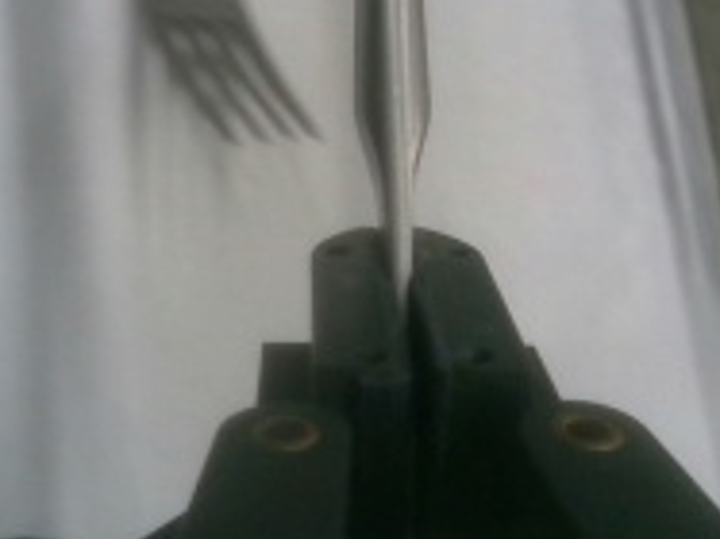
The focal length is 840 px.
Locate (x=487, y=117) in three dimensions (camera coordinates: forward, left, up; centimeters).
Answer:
(20.8, -3.1, 3.8)

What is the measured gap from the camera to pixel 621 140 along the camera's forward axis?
0.768ft

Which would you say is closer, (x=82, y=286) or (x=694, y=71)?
(x=82, y=286)

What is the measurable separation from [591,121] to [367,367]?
0.171 m

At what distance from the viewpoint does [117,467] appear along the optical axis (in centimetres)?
14.6

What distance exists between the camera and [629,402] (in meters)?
0.220

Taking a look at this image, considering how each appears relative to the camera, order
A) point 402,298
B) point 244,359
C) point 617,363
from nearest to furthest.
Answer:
1. point 402,298
2. point 244,359
3. point 617,363

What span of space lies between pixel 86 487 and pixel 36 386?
0.063 feet

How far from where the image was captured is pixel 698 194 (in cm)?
24.9

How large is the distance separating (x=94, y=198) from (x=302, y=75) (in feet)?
0.180

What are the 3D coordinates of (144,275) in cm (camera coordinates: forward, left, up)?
(15.4, 4.0, -0.1)

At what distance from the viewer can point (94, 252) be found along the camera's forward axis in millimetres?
149

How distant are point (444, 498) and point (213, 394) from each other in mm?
87

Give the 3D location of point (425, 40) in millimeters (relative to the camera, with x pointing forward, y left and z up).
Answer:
(200, -15, 55)

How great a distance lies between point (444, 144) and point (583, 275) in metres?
0.052

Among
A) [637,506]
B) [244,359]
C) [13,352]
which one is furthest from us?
[244,359]

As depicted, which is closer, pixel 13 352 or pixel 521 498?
pixel 521 498

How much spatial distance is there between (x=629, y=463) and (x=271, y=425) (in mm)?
29

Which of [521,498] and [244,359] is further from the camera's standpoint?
[244,359]

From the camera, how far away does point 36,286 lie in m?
0.143

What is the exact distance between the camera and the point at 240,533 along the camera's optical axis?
59 millimetres

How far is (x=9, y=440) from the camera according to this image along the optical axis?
0.137m

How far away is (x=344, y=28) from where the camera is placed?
188mm
